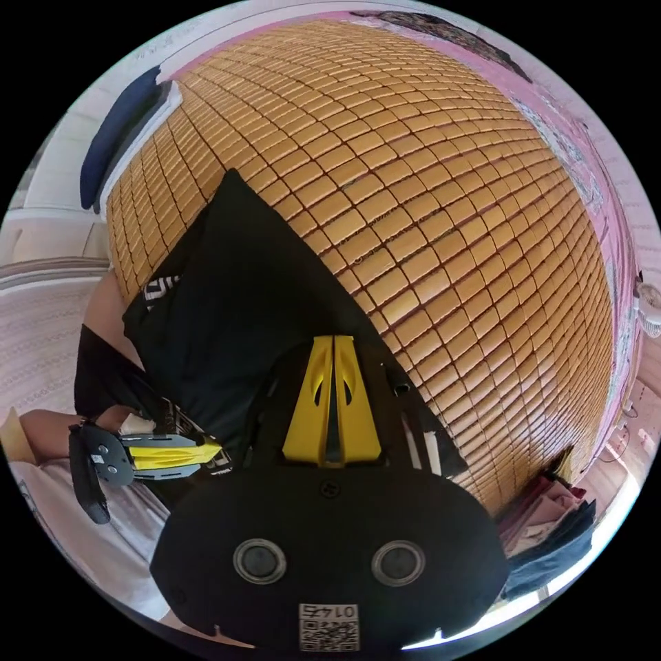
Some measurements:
> depth from camera for the surface at <274, 240>
17 cm
> So how far away from us is the surface at <209, 381> in this picture?
20 cm
> So how far is the surface at <355, 261> from the surface at <274, 240>?
8 cm
> Estimate how far the surface at <209, 381> lies from the surface at <281, 170> in the physical scene.
26 cm
> Tell me the distance from the viewpoint to the surface at <480, 440>.
20 cm
> what's the real distance the surface at <480, 440> to the surface at <237, 353>
34 cm
